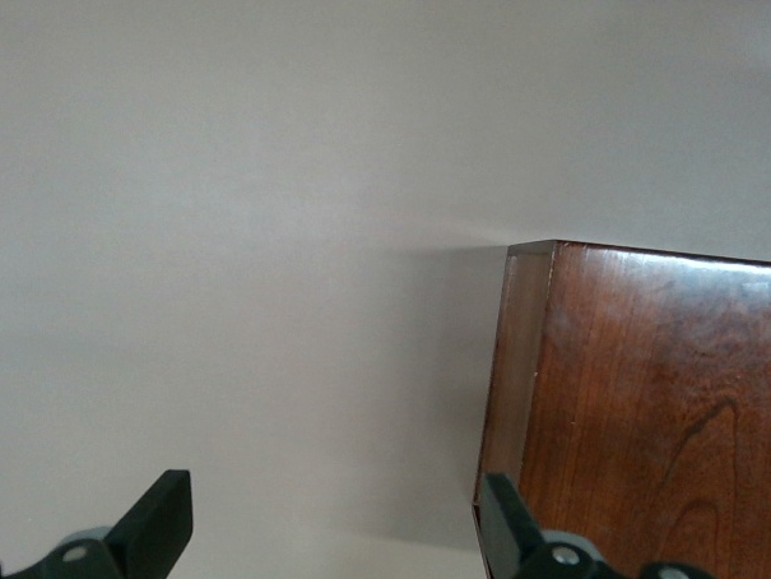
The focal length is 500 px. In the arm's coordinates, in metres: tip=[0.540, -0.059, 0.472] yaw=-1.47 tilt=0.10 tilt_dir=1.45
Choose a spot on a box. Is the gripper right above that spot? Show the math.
Box: pixel (644, 408)
Where the gripper would land: (397, 335)
Gap right in the image: about 0.215 m
Gap up in the image: about -0.041 m
Image right, in the arm's axes = (cos(yaw), sin(yaw)) = (cos(-1.47), sin(-1.47)) = (0.101, -0.995)
Image up, in the arm's axes = (-sin(yaw), cos(yaw)) = (0.995, 0.101)
Move = gap right * image right + gap up * image up = 0.215 * (0.101, -0.995) + (-0.041) * (0.995, 0.101) = (-0.019, -0.218) m
Goal = tip + move = (0.540, -0.059) + (-0.019, -0.218) = (0.521, -0.277) m
Length of the move = sqrt((-0.019)^2 + (-0.218)^2) = 0.219 m
Lined up (within 0.02 m)? 0.219 >= 0.02, so no
